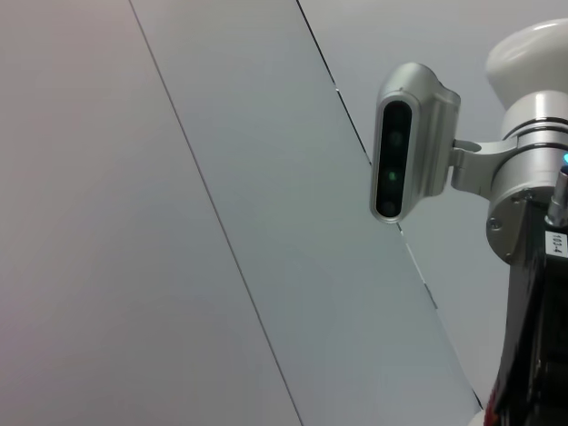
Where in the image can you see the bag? can't see any bag
